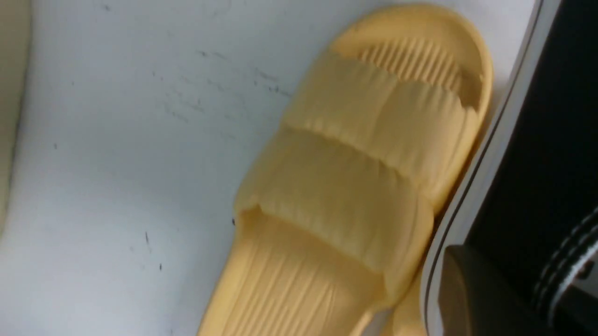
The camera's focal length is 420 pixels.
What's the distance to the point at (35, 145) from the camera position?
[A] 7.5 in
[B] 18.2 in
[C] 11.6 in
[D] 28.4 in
C
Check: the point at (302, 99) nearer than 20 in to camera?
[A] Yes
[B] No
A
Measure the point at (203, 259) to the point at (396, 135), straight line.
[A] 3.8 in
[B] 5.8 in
B
